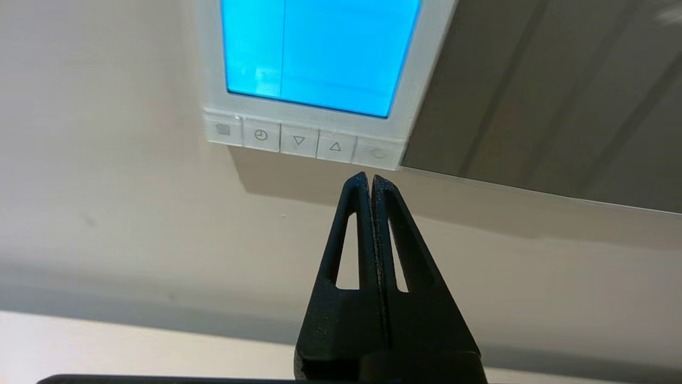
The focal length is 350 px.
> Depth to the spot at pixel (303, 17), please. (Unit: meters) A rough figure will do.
0.12 m
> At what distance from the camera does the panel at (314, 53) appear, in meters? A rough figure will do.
0.13 m
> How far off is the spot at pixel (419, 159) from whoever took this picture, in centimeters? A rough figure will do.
16 cm
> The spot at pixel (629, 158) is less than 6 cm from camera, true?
no
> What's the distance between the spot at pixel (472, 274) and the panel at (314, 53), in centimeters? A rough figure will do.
18 cm
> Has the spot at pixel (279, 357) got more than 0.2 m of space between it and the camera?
yes
